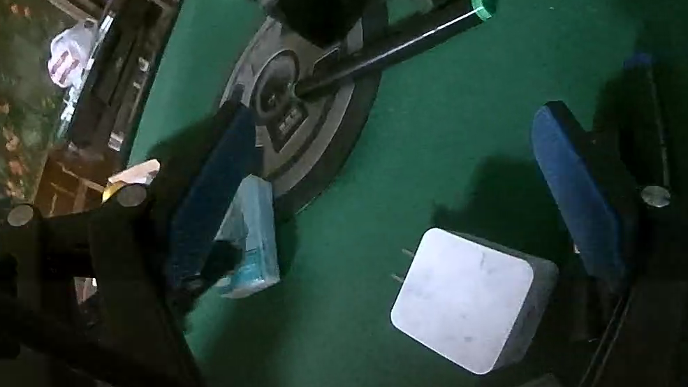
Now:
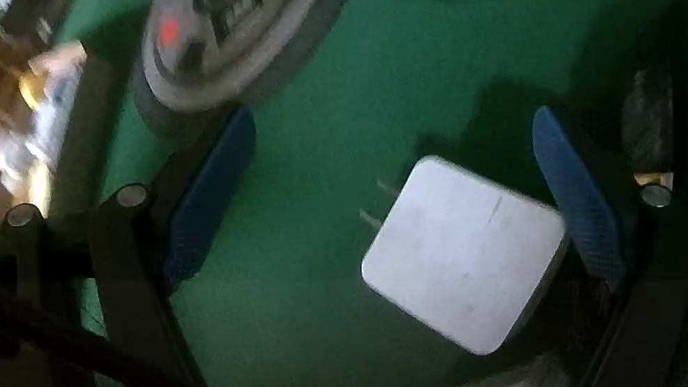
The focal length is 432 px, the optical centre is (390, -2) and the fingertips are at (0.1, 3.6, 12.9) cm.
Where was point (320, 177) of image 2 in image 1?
[360, 250]
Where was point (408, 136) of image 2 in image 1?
[426, 210]
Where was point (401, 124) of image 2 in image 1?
[420, 202]
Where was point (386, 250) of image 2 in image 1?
[406, 300]
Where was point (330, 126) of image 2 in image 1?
[366, 209]
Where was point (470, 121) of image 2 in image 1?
[470, 194]
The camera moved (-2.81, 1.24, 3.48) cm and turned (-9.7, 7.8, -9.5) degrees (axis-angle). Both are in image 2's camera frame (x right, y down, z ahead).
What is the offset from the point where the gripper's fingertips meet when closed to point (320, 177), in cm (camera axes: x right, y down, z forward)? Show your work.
Same point in image 1: (360, 250)
Lens distortion: too large to triangulate
Depth ≈ 16.0 cm
Right of the camera ≈ -2.8 cm
Down from the camera ≈ 7.1 cm
Offset = (right, down, depth) - fingertips = (-2.8, 7.1, 16.0) - (0.1, 3.6, 12.9) = (-2.9, 3.5, 3.1) cm
Between the fingers? no
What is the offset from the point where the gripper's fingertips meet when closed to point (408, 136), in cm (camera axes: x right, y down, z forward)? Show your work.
Same point in image 1: (426, 210)
Lens distortion: noticeable, but triangulation still works here
Without the rotation = (426, 210) rotated by (9.7, -7.8, 9.5) degrees = (339, 124)
Parallax in x = 339 - 408 = -69 px
Pixels from centre = 339 - 390 = -51 px
Depth = (focal length × move right - pixels from centre × move ahead) / parallax = (432 × (-2.81) - (-51) × 3.48) / (-69) = (-1213.92 - (-177.48)) / (-69) = -1036.44 / (-69) = 15.0 cm
Right of the camera = (x - centre x) × depth / focal length = (408 - 390) × 15.0 / 432 = 0.6 cm
Down from the camera = (y - centre y) × depth / focal length = (136 - (-2)) × 15.0 / 432 = 4.8 cm
Offset = (right, down, depth) - fingertips = (0.6, 4.8, 15.0) - (0.1, 3.6, 12.9) = (0.5, 1.2, 2.1) cm
Between the fingers? no
